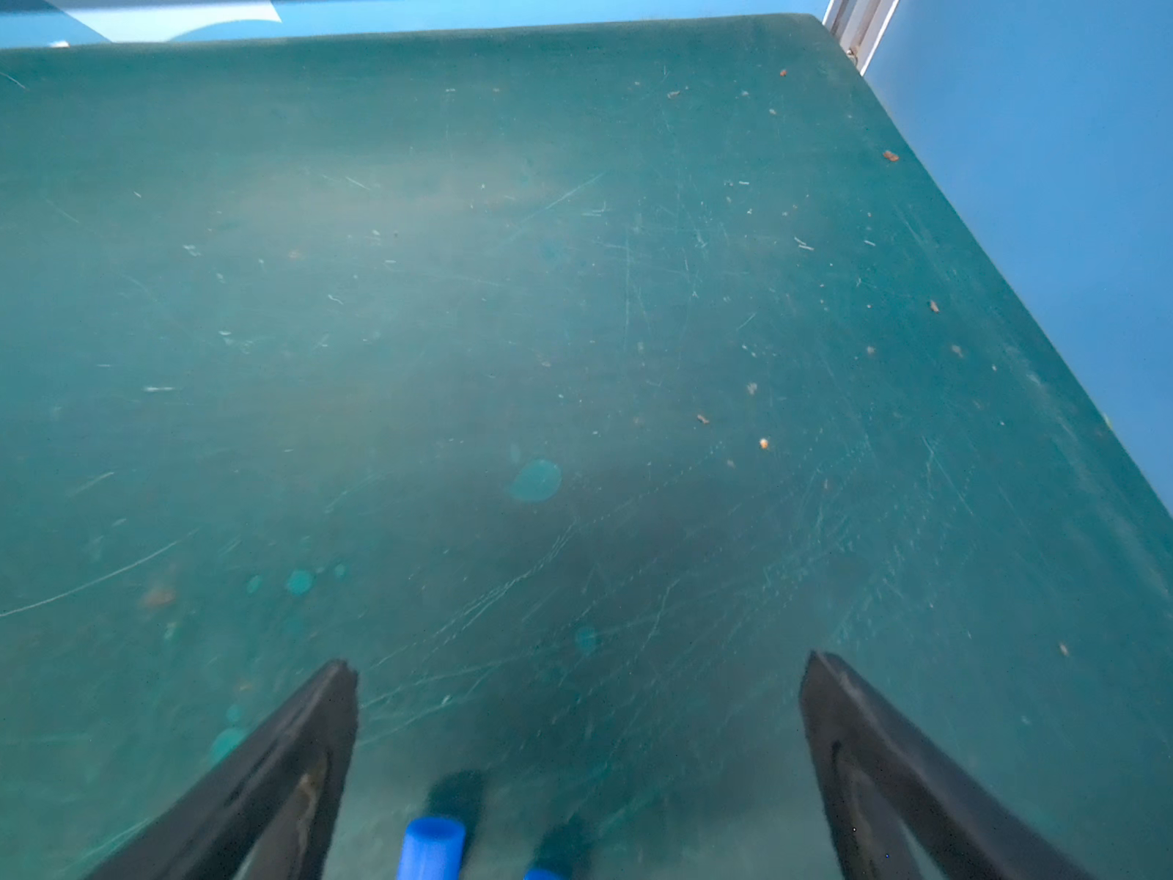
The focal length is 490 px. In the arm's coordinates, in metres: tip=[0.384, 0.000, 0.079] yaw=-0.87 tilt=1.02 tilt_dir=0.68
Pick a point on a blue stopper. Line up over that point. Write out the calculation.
Blue stopper: pixel (434, 838)
Spot straight below the gripper: (565, 711)
Error right in the picture ~ -0.034 m
Error up in the picture ~ -0.028 m
Picture right, in the arm's axes = (cos(yaw), sin(yaw)) = (cos(-0.87), sin(-0.87)) = (0.645, -0.764)
Picture up, in the arm's axes = (-sin(yaw), cos(yaw)) = (0.764, 0.645)
Move = error right * picture right + error up * picture up = -0.034 * (0.645, -0.764) + (-0.028) * (0.764, 0.645) = (-0.043, 0.008) m
Target = tip + move = (0.384, 0.000) + (-0.043, 0.008) = (0.341, 0.008) m
Length of the move = sqrt((-0.043)**2 + 0.008**2) = 0.044 m
Already lined up (within 0.02 m)? 0.044 >= 0.02, so no
